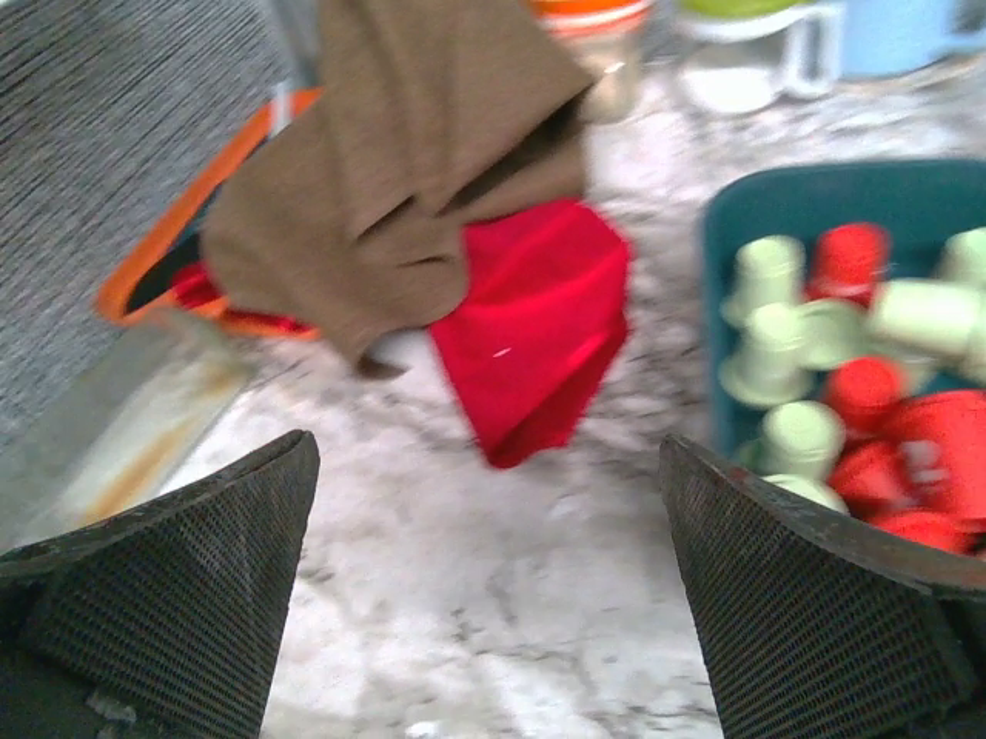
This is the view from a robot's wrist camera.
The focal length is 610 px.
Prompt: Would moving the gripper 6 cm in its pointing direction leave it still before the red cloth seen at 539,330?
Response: Yes

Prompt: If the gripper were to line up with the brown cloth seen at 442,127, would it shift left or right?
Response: left

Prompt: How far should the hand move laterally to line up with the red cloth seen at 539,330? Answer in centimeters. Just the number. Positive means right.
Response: 3.2

